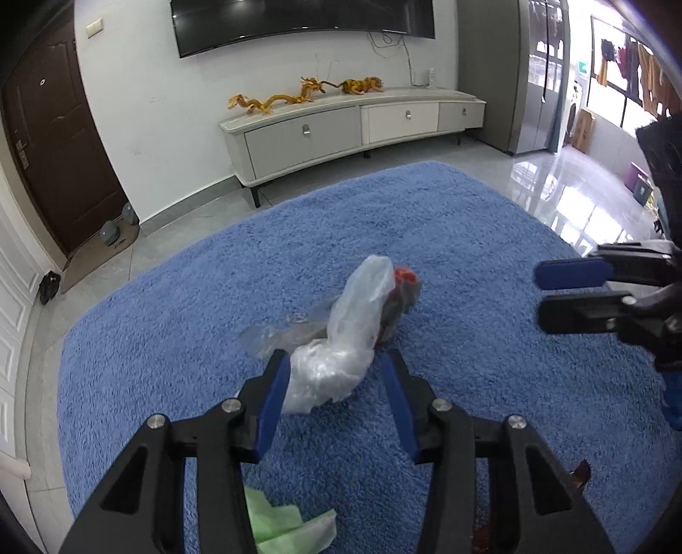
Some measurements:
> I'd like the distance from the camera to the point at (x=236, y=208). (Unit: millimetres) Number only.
1199
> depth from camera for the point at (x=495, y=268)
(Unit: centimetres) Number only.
20.0
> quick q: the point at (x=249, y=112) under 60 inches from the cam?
Yes
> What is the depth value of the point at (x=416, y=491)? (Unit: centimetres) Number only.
10.6
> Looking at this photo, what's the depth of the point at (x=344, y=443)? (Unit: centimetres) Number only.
13.0
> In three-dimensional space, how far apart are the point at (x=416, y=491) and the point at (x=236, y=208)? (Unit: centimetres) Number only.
132.2
